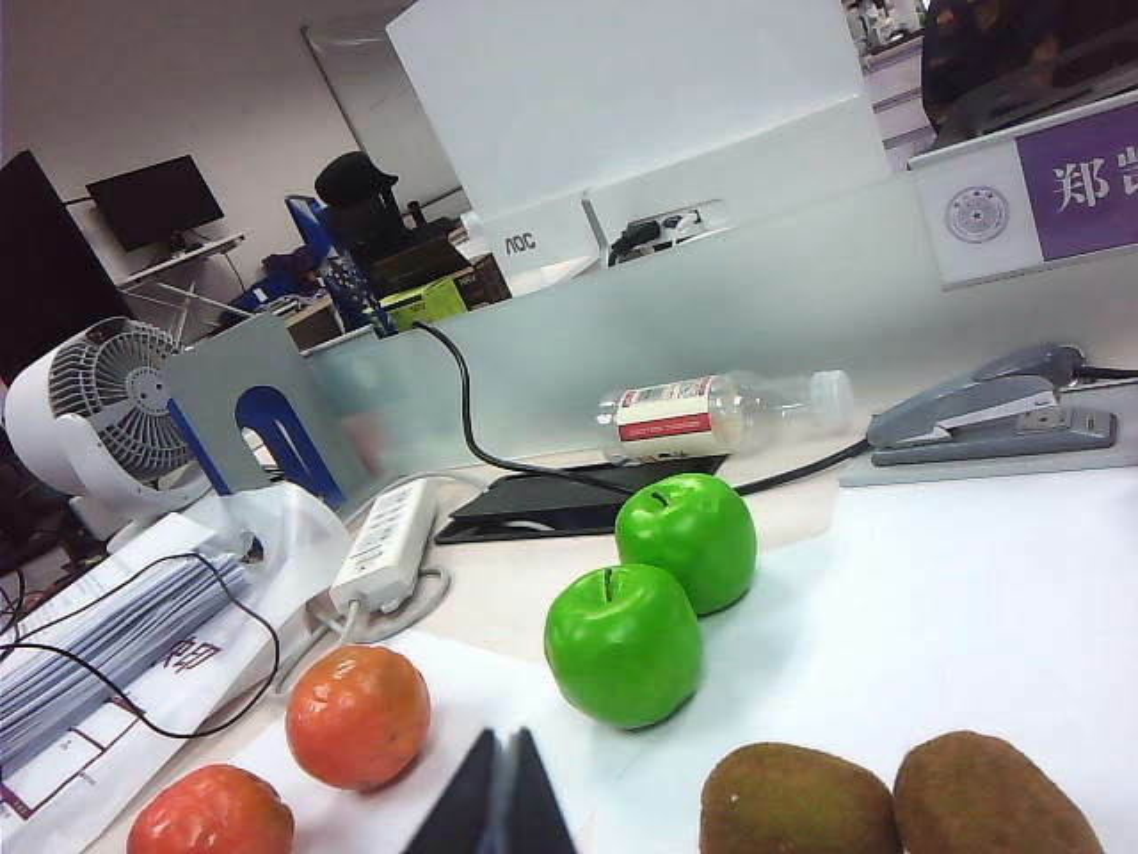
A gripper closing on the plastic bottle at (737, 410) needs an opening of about 0.062 m.
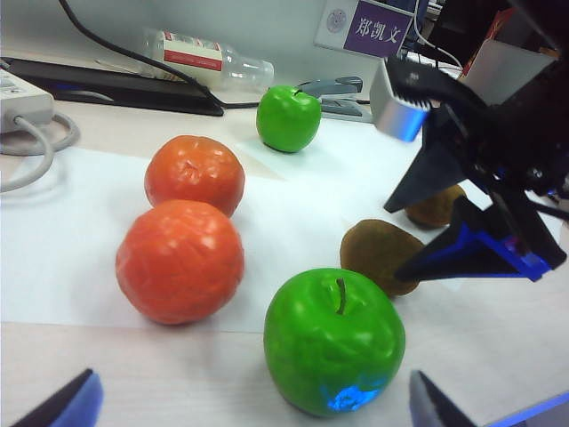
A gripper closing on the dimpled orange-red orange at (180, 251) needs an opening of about 0.072 m.
